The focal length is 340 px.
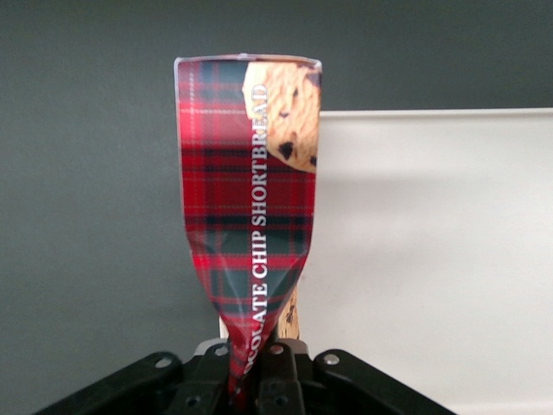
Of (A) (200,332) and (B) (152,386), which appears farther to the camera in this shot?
(A) (200,332)

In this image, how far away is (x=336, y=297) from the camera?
0.297 meters

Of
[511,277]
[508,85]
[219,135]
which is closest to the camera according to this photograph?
[219,135]

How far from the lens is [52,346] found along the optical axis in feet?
0.974

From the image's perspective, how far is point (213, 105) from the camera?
0.091 m

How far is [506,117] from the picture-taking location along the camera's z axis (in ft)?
0.874

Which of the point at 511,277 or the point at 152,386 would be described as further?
the point at 511,277

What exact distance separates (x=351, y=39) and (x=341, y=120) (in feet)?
0.198

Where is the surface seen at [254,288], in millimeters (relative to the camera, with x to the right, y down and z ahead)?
(-7, 22, 97)

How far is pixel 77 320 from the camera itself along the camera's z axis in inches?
11.54

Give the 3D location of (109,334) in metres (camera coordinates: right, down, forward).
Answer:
(-0.153, 0.110, 0.301)

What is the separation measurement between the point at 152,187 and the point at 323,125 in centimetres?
14.9

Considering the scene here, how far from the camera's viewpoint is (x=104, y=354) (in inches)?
11.82

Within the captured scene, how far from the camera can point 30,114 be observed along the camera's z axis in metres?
0.261

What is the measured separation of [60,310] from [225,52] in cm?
26.0

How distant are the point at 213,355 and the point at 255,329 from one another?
1.01 inches

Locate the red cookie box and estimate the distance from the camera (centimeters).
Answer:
[248, 207], 9.6 centimeters

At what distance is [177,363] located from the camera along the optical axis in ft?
0.356
